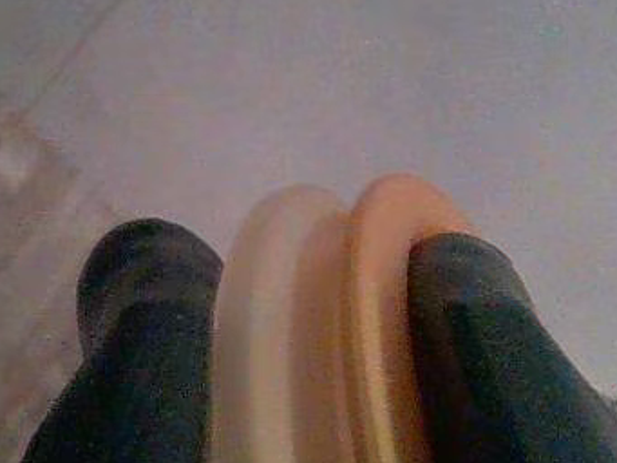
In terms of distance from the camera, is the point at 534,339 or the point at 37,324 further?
the point at 37,324

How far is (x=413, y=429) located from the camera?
70 millimetres

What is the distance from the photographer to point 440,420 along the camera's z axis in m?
0.069

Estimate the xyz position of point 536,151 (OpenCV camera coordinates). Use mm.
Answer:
(199, -72, 659)

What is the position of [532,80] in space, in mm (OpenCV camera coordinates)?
(195, -133, 658)

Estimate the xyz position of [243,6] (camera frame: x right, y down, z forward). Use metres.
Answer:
(-0.061, -0.208, 0.670)

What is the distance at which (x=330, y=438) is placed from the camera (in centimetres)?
6.9

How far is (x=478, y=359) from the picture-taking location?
0.223ft

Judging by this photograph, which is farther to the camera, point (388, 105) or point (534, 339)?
point (388, 105)

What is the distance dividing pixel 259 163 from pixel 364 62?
0.131 metres

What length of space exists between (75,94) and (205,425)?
665mm

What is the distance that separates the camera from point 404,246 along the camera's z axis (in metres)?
0.092

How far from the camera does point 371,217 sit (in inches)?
3.59

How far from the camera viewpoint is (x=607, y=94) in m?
0.656

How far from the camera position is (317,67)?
2.194ft

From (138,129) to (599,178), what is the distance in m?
0.415

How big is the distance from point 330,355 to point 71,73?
662 mm

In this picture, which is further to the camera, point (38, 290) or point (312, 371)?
point (38, 290)

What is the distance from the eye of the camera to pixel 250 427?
68 millimetres

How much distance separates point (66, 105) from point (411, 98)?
320 mm

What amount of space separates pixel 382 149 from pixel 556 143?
0.493 ft
